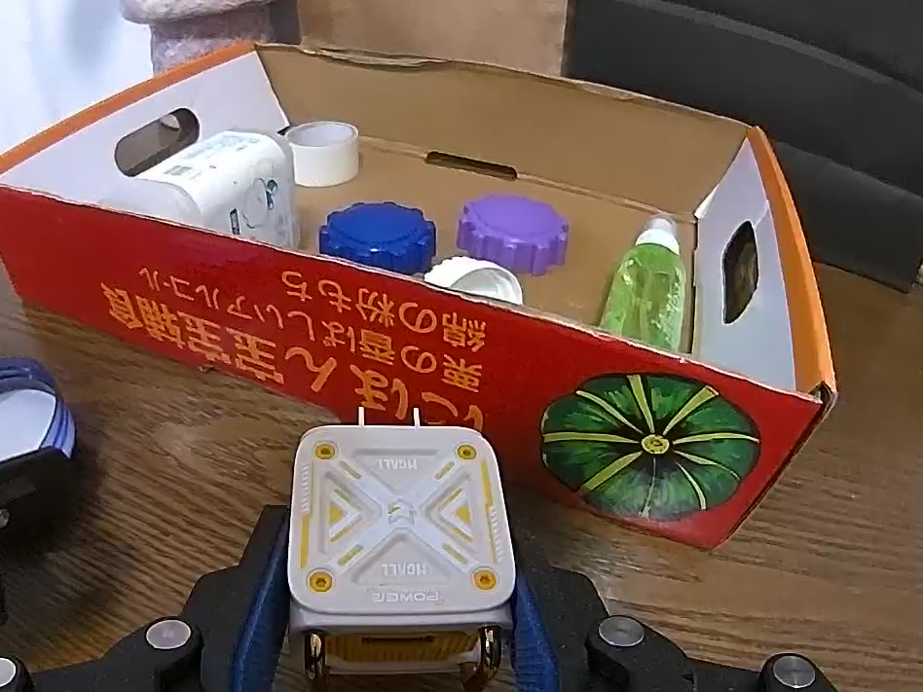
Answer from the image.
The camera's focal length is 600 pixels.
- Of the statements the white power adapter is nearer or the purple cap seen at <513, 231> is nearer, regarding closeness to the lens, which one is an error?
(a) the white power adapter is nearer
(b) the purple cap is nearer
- (b)
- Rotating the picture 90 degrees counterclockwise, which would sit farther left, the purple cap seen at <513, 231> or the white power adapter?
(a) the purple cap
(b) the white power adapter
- (a)
